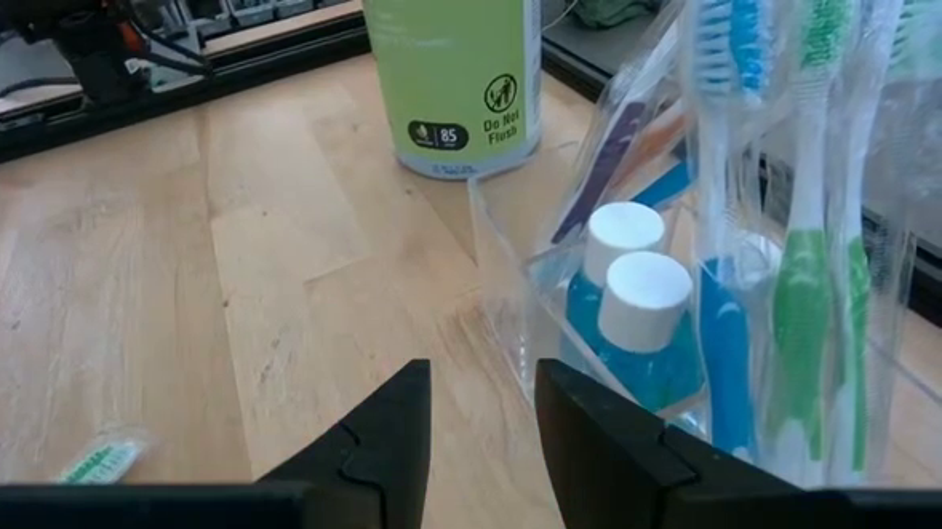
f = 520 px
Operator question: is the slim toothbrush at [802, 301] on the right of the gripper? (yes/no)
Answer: yes
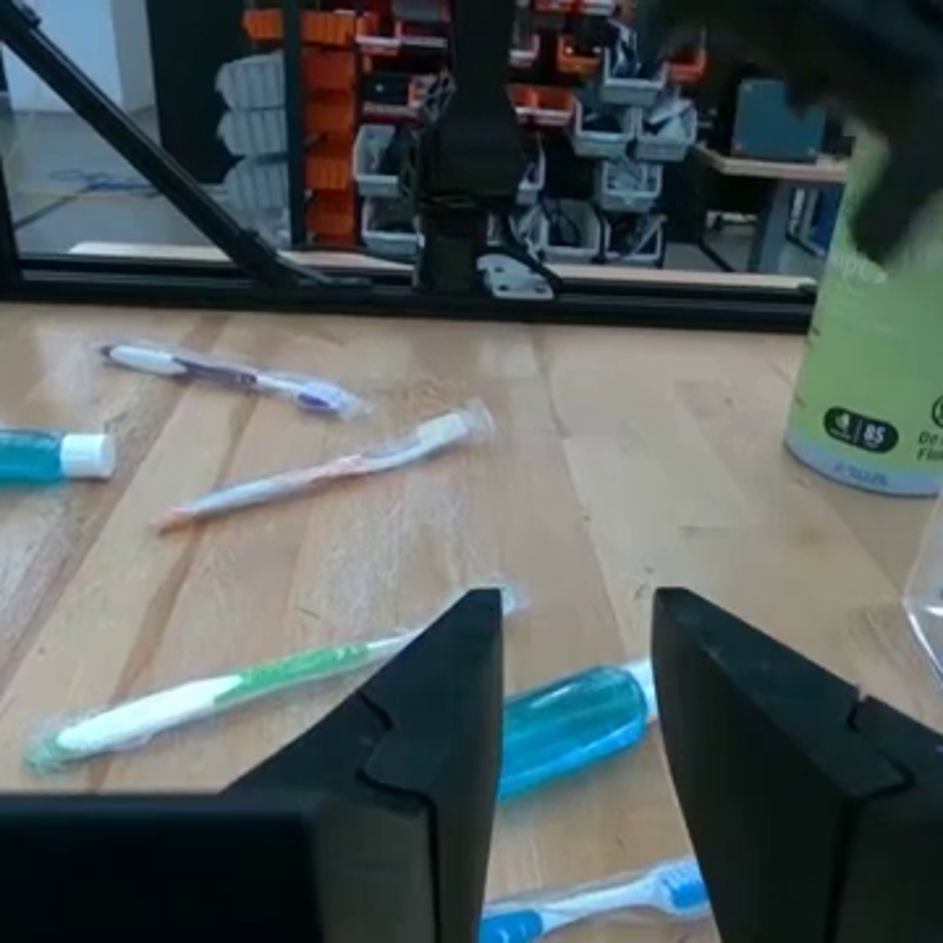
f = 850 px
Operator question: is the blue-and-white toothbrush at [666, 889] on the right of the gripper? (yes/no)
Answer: yes
